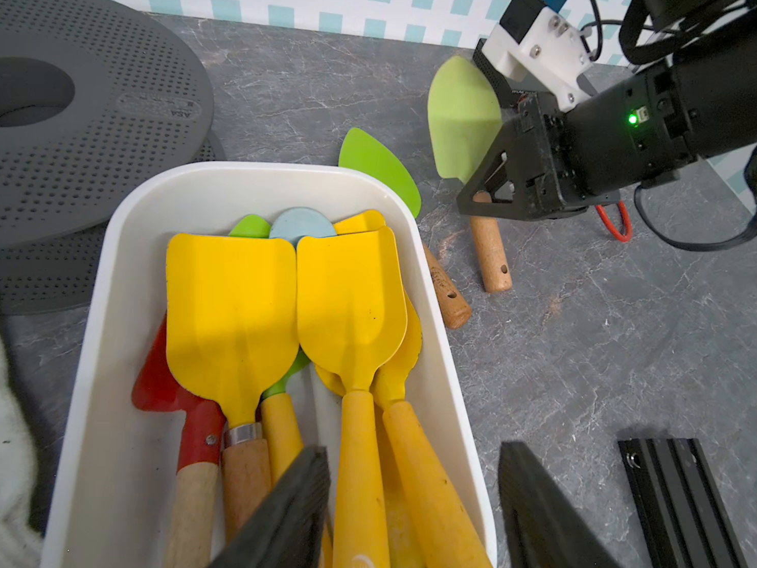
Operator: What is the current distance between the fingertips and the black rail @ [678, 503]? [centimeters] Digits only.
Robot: 25.4
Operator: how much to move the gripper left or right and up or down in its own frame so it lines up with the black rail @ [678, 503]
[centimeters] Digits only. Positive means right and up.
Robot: [18.6, -15.4]
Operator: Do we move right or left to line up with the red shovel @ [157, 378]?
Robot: left
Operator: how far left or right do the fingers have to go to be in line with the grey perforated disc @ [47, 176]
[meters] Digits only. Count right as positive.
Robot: -0.181
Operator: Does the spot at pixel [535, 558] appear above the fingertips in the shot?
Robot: no
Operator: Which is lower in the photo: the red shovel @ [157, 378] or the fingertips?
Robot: the fingertips
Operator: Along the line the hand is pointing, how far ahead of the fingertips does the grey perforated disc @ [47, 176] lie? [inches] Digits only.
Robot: 4.3
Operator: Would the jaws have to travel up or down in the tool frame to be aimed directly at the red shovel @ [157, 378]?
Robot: down
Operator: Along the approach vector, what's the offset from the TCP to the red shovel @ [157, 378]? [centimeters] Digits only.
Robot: 6.8
